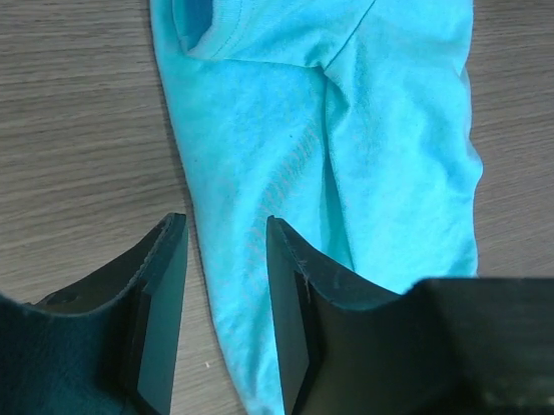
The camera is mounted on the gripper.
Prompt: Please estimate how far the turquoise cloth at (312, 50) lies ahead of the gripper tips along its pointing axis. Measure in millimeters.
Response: 82 millimeters

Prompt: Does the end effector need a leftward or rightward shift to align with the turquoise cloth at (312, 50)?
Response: right

